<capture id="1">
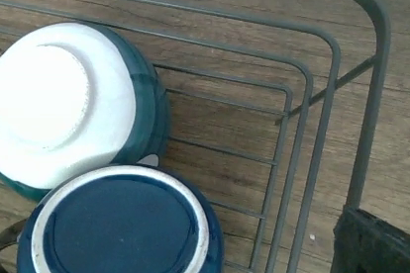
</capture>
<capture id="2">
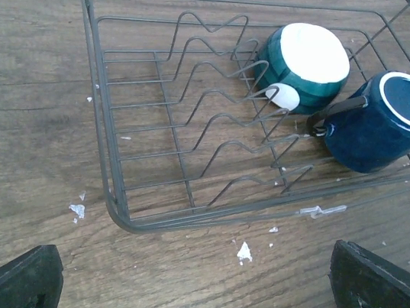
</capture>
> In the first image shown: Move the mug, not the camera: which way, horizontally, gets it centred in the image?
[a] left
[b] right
b
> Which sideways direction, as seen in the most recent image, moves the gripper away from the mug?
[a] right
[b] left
b
